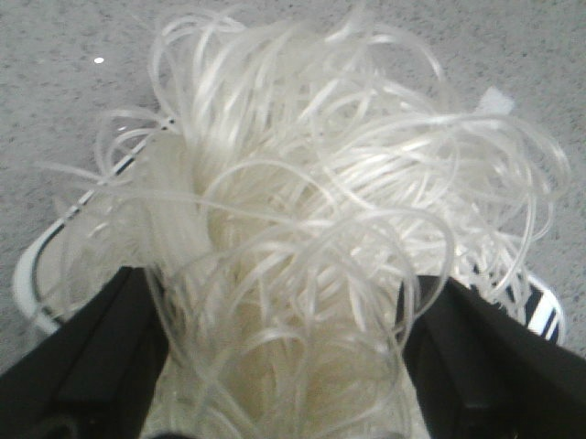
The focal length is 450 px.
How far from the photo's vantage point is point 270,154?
0.373ft

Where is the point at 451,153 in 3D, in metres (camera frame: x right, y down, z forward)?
(0.043, -0.013, 0.124)

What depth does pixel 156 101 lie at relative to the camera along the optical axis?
22.5cm

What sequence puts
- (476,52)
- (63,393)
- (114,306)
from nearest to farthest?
(63,393) < (114,306) < (476,52)

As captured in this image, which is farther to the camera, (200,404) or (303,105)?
(303,105)

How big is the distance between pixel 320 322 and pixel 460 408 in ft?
0.111

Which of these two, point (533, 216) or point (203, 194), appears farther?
point (533, 216)

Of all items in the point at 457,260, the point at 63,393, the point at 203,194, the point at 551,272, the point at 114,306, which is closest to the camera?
the point at 63,393

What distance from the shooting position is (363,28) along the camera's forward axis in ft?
0.878

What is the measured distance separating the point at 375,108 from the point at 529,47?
0.747ft

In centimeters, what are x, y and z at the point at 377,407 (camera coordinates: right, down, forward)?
(1.9, 4.8, 10.4)

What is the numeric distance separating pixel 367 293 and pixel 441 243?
3.4 centimetres

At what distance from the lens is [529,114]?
276 millimetres

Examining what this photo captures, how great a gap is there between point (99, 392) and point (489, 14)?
0.315 m

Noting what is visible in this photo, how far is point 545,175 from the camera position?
0.853ft

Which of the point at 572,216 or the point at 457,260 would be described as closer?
the point at 457,260

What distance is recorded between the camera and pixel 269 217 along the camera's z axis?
104 millimetres

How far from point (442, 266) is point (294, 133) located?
5.4cm

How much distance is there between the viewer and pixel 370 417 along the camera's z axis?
10.4 centimetres

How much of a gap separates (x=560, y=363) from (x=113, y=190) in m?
0.141

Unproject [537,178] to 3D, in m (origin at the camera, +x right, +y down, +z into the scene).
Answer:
(0.138, -0.012, 0.257)

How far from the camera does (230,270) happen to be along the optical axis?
99 mm

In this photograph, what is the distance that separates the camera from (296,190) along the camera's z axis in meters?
0.109
